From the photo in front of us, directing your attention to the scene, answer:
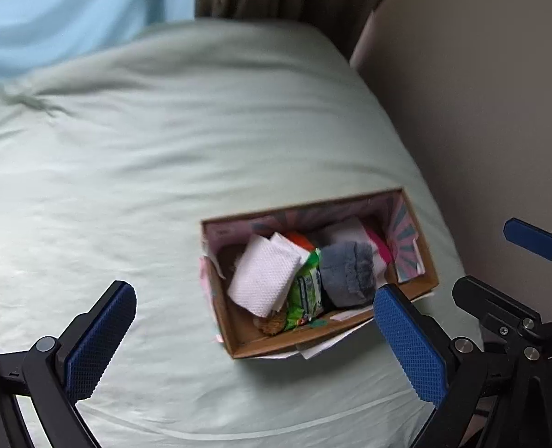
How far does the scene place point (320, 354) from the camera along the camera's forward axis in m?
0.36

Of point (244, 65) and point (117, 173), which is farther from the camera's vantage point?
point (244, 65)

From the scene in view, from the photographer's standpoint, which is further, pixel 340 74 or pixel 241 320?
pixel 340 74

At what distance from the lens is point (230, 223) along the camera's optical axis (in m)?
0.32

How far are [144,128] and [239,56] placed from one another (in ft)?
0.82

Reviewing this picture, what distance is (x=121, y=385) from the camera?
0.953 feet

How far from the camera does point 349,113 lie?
0.53 m

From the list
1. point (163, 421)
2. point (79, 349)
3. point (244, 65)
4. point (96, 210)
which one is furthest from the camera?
point (244, 65)

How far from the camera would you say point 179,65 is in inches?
18.86

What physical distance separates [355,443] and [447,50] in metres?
0.81

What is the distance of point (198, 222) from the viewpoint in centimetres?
39.6

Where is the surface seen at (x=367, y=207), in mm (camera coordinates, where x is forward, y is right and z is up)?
(388, 129, 22)

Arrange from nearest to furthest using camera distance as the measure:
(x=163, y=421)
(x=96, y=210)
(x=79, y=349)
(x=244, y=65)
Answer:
(x=79, y=349) → (x=163, y=421) → (x=96, y=210) → (x=244, y=65)

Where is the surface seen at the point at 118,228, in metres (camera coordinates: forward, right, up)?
(0.368, -0.227, -0.008)

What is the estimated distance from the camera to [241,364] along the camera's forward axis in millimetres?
335

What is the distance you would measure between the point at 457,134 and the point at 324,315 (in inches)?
21.57

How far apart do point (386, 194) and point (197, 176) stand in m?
0.28

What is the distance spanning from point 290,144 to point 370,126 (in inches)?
7.20

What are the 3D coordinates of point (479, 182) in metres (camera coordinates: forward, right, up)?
(0.546, 0.485, 0.092)

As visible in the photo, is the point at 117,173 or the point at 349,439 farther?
the point at 117,173

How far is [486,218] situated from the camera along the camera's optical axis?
548 millimetres

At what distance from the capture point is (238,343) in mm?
335

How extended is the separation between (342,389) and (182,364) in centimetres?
22.0
